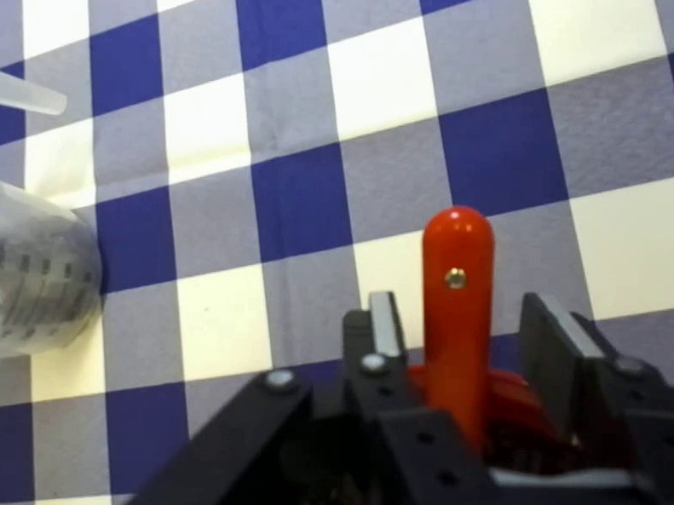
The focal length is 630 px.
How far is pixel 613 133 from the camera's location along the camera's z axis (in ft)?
0.730

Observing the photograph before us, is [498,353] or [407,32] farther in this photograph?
[407,32]

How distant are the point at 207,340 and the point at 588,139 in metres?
0.170

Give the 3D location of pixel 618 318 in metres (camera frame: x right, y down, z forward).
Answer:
(0.096, 0.022, 0.212)

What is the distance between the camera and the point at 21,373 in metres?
0.296

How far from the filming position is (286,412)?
0.109 m

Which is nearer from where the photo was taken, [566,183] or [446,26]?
[566,183]

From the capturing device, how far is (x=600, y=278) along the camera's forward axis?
0.216 meters

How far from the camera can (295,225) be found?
0.851ft

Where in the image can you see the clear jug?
[29, 272]

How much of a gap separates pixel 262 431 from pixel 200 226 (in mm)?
183

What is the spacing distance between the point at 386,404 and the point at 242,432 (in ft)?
0.087

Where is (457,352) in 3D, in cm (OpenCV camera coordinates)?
(3.0, 2.5, 15.6)

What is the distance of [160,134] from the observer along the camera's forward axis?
29.0 cm

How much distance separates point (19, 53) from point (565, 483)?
338 mm

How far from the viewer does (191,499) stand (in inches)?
3.45

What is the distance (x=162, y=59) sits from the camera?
0.973ft

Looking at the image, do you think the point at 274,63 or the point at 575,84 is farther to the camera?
the point at 274,63
